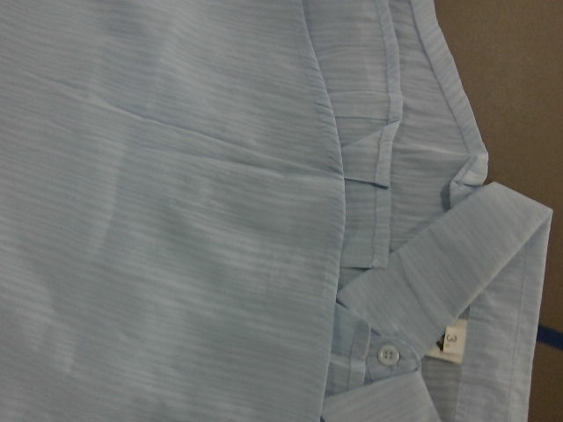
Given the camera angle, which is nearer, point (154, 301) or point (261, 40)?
point (154, 301)

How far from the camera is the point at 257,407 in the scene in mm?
241

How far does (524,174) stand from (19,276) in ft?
1.062

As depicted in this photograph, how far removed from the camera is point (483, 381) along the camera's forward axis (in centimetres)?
23.6

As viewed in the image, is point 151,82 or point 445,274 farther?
point 151,82

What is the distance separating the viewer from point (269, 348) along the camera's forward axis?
9.63 inches

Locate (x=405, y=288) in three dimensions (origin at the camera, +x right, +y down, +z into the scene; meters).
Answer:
(0.073, 0.047, 0.244)

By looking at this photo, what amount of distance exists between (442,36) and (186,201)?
197mm

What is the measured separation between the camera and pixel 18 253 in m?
0.260

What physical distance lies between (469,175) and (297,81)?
0.124 metres

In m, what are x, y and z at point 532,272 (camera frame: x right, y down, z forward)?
(0.150, 0.038, 0.243)

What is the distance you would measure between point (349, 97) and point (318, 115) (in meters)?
0.023

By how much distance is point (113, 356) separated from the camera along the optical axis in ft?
0.816

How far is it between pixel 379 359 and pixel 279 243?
9.0cm

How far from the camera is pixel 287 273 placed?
250 millimetres

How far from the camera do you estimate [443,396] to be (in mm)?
236

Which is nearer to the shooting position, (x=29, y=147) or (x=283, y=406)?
(x=283, y=406)

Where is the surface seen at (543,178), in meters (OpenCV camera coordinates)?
(0.161, -0.020, 0.251)

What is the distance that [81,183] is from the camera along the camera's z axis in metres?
0.264

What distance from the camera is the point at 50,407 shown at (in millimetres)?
246

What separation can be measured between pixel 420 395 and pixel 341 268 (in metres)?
0.085
